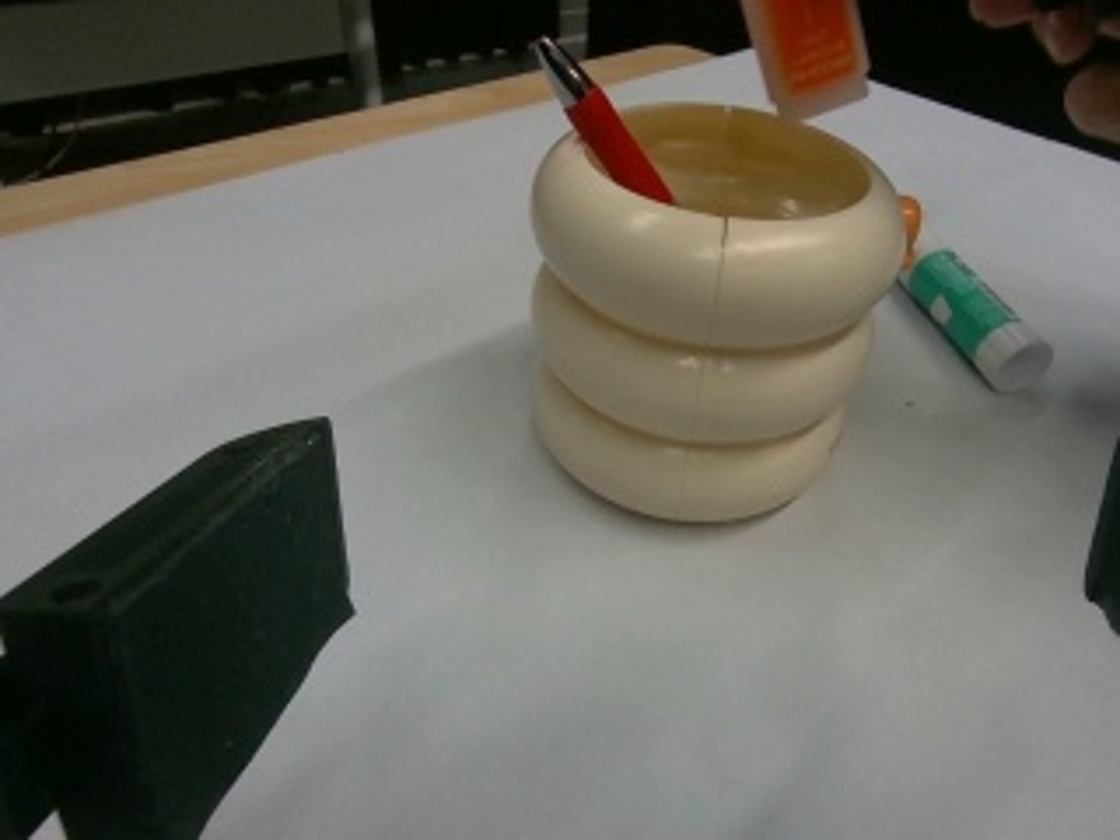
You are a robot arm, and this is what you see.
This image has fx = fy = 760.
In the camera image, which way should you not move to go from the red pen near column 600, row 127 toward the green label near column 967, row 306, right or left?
left

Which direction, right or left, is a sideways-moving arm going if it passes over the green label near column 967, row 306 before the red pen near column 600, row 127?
left

